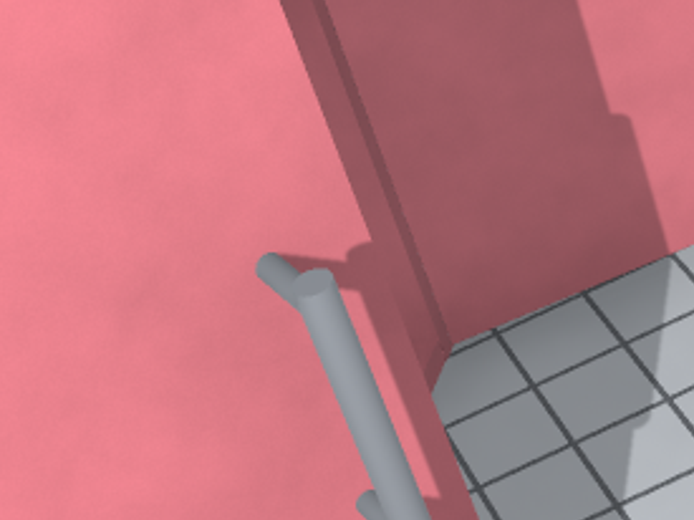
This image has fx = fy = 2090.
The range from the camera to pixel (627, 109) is 84.4 centimetres.
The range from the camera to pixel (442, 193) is 84.3 centimetres.
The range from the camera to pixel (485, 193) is 84.8 centimetres.
